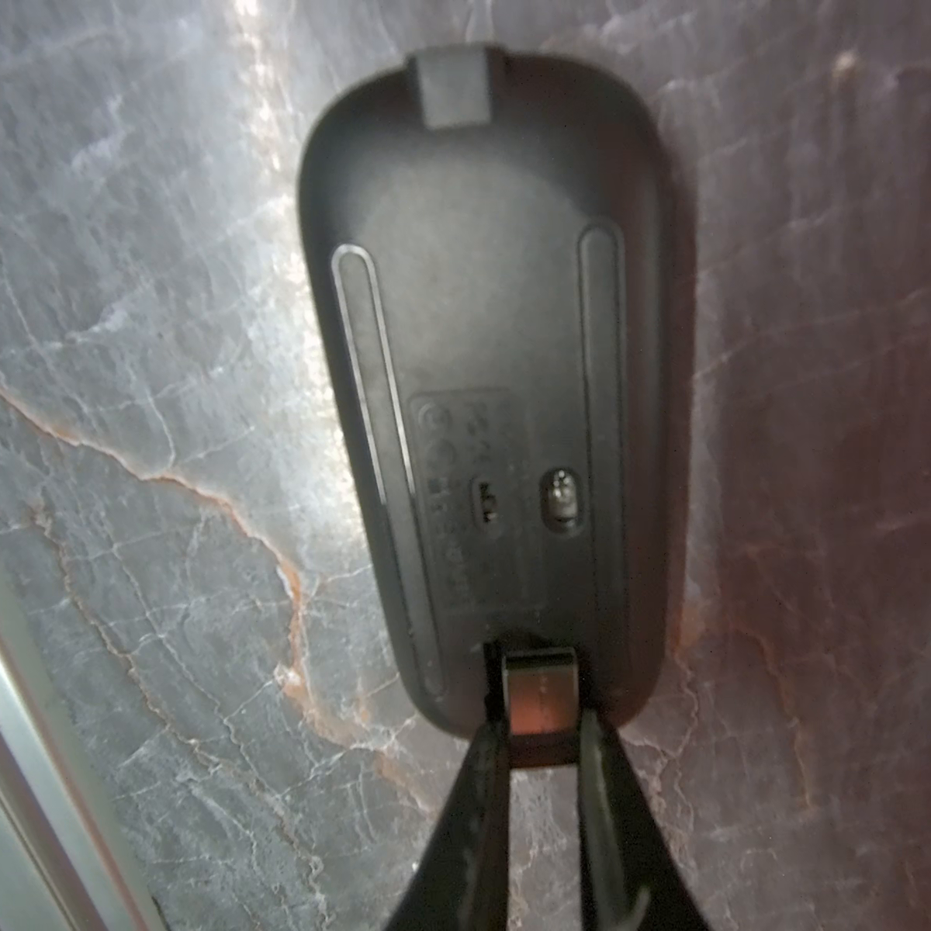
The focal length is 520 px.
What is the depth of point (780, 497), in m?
0.11
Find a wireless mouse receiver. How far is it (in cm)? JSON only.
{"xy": [538, 700], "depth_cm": 8.9}
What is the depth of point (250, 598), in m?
0.12
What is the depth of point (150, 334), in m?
0.10
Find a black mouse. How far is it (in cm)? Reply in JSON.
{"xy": [488, 321], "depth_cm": 7.1}
